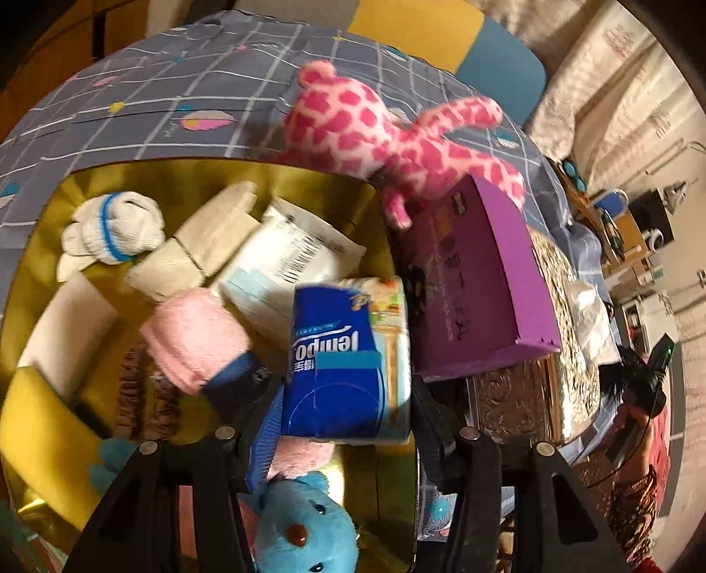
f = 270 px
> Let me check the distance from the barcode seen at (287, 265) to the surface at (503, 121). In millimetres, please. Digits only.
760
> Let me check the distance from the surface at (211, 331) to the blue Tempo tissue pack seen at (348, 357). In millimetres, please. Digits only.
74
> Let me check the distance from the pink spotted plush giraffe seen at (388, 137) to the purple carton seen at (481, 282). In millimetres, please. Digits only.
141
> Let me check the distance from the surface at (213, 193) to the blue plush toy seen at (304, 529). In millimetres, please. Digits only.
222
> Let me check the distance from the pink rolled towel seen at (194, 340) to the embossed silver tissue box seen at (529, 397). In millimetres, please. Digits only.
196
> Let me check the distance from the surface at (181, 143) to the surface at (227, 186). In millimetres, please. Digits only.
121
